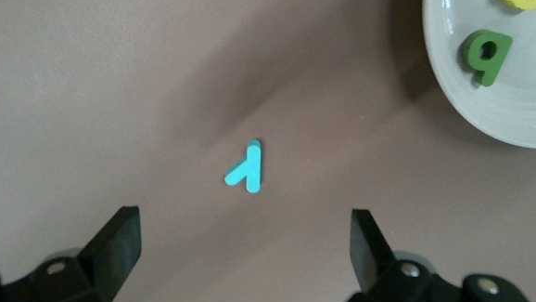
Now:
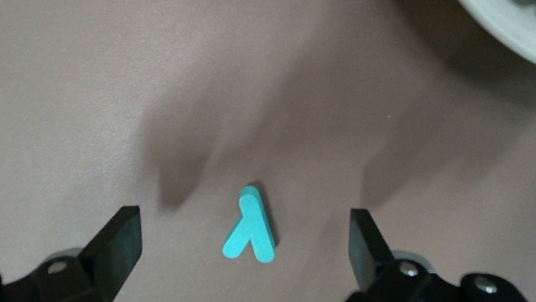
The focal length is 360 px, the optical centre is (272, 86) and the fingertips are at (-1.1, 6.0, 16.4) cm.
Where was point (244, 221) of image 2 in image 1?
[247, 163]
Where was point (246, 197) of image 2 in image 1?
[252, 147]
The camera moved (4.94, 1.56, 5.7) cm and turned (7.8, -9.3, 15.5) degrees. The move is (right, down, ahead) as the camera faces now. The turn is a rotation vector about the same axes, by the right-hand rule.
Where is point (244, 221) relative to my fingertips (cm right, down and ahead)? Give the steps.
Same point in image 1: (247, 163)
Lens distortion: small
With the camera's turn undone = (247, 163) rotated by (-7.8, 9.3, -15.5) degrees = (335, 212)
Parallax in x = 335 - 244 = 91 px
Pixels from centre = 335 - 272 = 63 px
Depth = (focal length * move right - pixels from centre * move ahead) / parallax = (360 * 4.94 - 63 * 5.7) / 91 = (1778.4 - 359.1) / 91 = 1419.3 / 91 = 15.6 cm
Right of the camera = (x - centre x) * depth / focal length = (244 - 272) * 15.6 / 360 = -1.2 cm
Down from the camera = (y - centre y) * depth / focal length = (221 - 86) * 15.6 / 360 = 5.8 cm
Offset = (right, down, depth) - fingertips = (-1.2, 5.8, 15.6) - (-1.1, 6.0, 16.4) = (-0.1, -0.2, -0.8) cm
Would closing now pinch that exact spot? yes
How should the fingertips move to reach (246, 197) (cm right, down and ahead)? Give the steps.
Same point in image 1: (252, 147)
Lens distortion: small
With the camera's turn undone = (252, 147) rotated by (-7.8, 9.3, -15.5) degrees = (335, 194)
Parallax in x = 335 - 246 = 89 px
Pixels from centre = 335 - 272 = 63 px
Depth = (focal length * move right - pixels from centre * move ahead) / parallax = (360 * 4.94 - 63 * 5.7) / 89 = (1778.4 - 359.1) / 89 = 1419.3 / 89 = 15.9 cm
Right of the camera = (x - centre x) * depth / focal length = (246 - 272) * 15.9 / 360 = -1.1 cm
Down from the camera = (y - centre y) * depth / focal length = (197 - 86) * 15.9 / 360 = 4.9 cm
Offset = (right, down, depth) - fingertips = (-1.1, 4.9, 15.9) - (-1.1, 6.0, 16.4) = (0.0, -1.1, -0.5) cm
Would closing now pinch that exact spot? maybe
